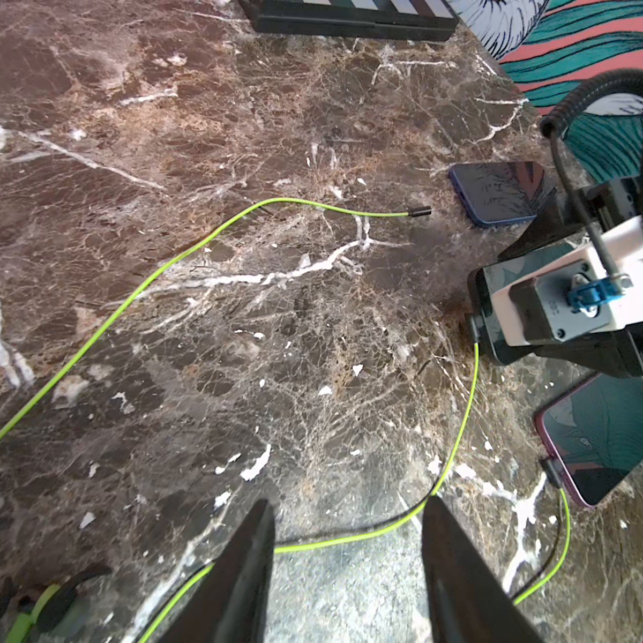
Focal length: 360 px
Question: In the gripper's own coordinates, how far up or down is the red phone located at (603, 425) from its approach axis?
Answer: Down: 13.2 centimeters

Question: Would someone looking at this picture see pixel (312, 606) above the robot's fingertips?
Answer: No

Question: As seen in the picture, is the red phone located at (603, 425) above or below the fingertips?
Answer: Above

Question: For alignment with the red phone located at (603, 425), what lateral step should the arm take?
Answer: Right: 21.9 centimeters

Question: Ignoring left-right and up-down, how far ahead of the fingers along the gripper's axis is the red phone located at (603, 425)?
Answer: 17.0 centimeters

